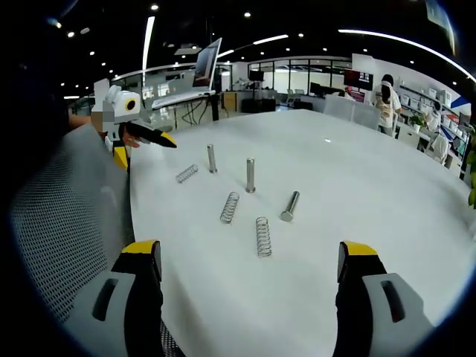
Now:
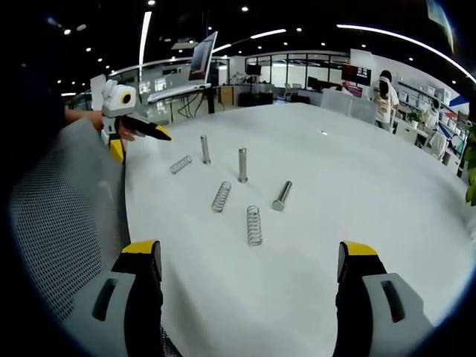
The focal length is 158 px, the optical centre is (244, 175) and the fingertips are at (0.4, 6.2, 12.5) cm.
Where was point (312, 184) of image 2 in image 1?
[318, 194]
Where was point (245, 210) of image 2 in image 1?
[253, 221]
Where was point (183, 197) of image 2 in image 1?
[190, 207]
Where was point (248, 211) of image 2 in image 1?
[257, 222]
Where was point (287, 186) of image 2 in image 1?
[294, 196]
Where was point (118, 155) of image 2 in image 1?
[122, 162]
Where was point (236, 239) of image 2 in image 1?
[245, 250]
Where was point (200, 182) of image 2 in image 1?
[206, 192]
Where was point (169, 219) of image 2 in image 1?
[176, 229]
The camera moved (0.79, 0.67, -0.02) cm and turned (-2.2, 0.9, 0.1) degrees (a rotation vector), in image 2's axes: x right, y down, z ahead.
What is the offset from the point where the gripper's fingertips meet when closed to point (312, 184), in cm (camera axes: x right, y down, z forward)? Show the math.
Same point in image 1: (318, 194)
Lens distortion: small
Corrected for the turn = (318, 194) rotated by (2.2, -0.9, -0.1) degrees = (315, 188)
Disparity in y = 188 - 184 = 4 px, too small to triangulate
Depth by eye: about 25.1 cm
Right of the camera: about 11.7 cm
Down from the camera: about 1.6 cm
From the fingertips = (right, down, depth) - fingertips = (11.7, 1.6, 25.1) - (0.4, 6.2, 12.5) = (11.3, -4.6, 12.6) cm
Between the fingers? no
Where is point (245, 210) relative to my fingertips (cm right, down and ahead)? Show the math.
Same point in image 1: (253, 221)
Lens distortion: small
Corrected for the turn = (253, 221) rotated by (2.2, -0.9, -0.1) degrees = (251, 214)
Disparity in x = 251 - 245 = 6 px, too small to triangulate
Depth by eye: about 20.9 cm
Right of the camera = (x - centre x) * depth / focal length = (245 - 244) * 20.9 / 158 = 0.1 cm
Down from the camera = (y - centre y) * depth / focal length = (210 - 175) * 20.9 / 158 = 4.6 cm
From the fingertips = (right, down, depth) - fingertips = (0.1, 4.6, 20.9) - (0.4, 6.2, 12.5) = (-0.3, -1.6, 8.4) cm
Between the fingers? no
